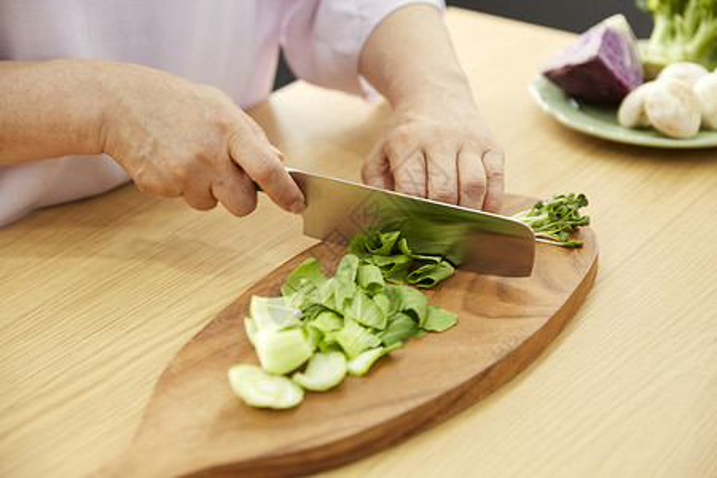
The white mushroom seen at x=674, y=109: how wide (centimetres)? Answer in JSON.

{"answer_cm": 5.2}

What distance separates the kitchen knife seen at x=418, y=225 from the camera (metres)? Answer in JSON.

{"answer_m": 0.866}

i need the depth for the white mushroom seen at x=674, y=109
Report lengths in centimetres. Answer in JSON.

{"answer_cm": 99.2}

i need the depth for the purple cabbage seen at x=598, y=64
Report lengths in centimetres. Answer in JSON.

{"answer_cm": 104.0}

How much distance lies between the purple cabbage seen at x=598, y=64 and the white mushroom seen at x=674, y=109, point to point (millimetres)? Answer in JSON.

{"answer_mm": 82}

